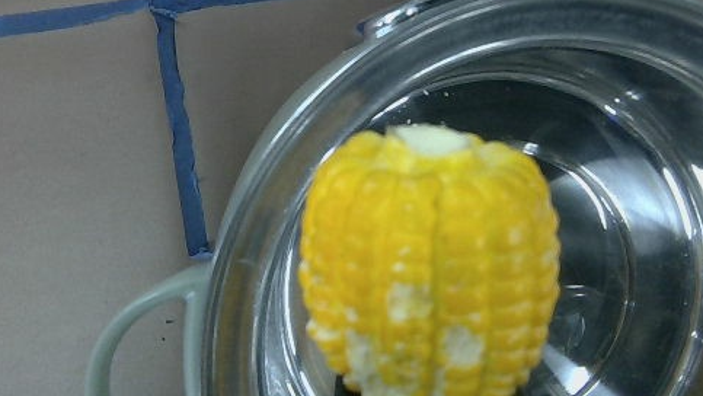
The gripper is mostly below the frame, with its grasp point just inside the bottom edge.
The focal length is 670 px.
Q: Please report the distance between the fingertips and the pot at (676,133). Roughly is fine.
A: ~0.17 meters
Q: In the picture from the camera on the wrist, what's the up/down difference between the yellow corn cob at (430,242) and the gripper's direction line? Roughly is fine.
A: up: 0.04 meters
